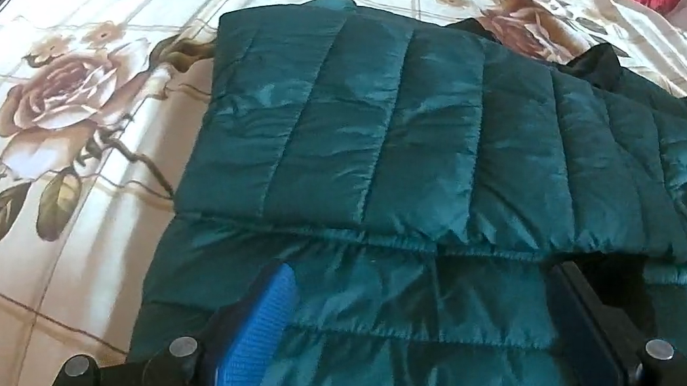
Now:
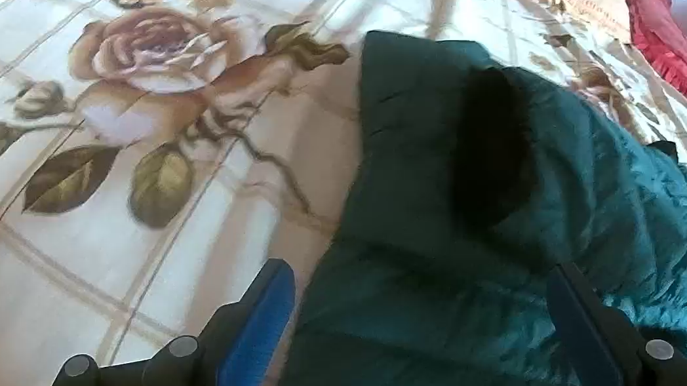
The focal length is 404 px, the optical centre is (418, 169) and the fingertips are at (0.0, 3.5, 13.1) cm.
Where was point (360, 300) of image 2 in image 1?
[180, 265]
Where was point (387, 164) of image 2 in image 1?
[215, 132]
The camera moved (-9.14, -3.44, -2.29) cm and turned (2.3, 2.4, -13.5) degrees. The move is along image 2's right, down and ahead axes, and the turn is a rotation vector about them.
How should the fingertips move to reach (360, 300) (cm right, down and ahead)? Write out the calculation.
Same point in image 1: (180, 265)
Lens distortion: too large to triangulate
Depth by eye ≈ 16.9 cm
Right of the camera ≈ -2.6 cm
Down from the camera ≈ 5.7 cm
Offset = (right, down, depth) - fingertips = (-2.6, 5.7, 16.9) - (0.0, 3.5, 13.1) = (-2.6, 2.2, 3.8) cm
Is that point where the fingertips would close? no
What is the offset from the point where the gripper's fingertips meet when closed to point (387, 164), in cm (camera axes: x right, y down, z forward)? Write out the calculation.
Same point in image 1: (215, 132)
Lens distortion: too large to triangulate
Depth by eye ≈ 20.8 cm
Right of the camera = (x - centre x) * depth / focal length = (387 - 418) * 20.8 / 404 = -1.6 cm
Down from the camera = (y - centre y) * depth / focal length = (164 - 169) * 20.8 / 404 = -0.3 cm
Offset = (right, down, depth) - fingertips = (-1.6, -0.3, 20.8) - (0.0, 3.5, 13.1) = (-1.6, -3.8, 7.7) cm
Is that point where the fingertips would close? no
